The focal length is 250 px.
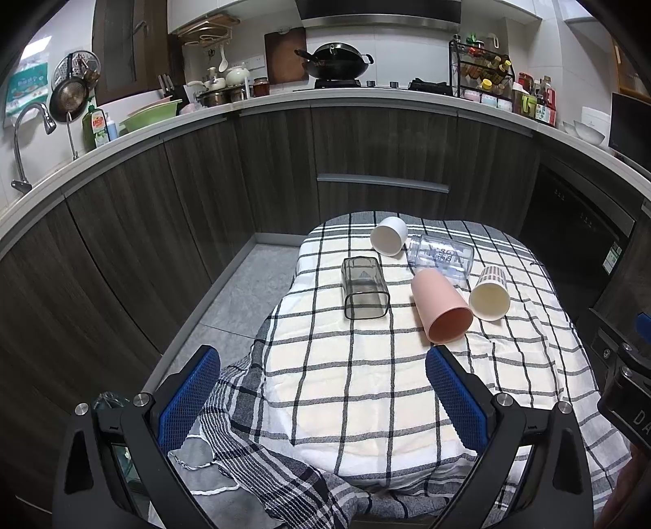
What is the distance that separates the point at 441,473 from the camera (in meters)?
0.212

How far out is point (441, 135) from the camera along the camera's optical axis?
2.614 feet

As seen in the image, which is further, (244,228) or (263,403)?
(244,228)

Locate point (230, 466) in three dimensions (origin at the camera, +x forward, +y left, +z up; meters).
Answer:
(0.164, 0.082, -0.171)

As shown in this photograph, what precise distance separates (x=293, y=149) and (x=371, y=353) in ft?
3.193

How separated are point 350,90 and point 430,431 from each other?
40.70 inches

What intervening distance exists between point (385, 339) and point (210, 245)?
0.908 metres

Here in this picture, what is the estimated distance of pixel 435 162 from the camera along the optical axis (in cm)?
88.3

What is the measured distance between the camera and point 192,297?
3.070 feet

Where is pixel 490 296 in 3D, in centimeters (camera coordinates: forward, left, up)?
(33.4, -26.8, -3.2)

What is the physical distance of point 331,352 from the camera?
0.338 m

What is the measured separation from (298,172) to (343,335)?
0.927m

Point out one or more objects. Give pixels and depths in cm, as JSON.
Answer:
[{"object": "pink cup", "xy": [442, 311], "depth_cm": 29.5}, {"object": "checked cloth", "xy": [366, 387], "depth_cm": 29.2}, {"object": "grey floor", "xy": [244, 293], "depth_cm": 114.5}, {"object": "plaid paper cup", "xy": [490, 293], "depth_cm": 33.2}, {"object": "white cup", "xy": [389, 235], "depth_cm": 47.1}, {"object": "smoky square cup", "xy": [364, 293], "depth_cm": 42.0}]

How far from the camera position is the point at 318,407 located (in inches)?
10.84

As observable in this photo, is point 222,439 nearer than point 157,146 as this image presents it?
Yes

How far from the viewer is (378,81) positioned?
44.00 inches

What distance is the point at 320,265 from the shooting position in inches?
19.11

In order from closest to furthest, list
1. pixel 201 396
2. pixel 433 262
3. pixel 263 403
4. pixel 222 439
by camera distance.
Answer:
pixel 201 396 → pixel 222 439 → pixel 263 403 → pixel 433 262
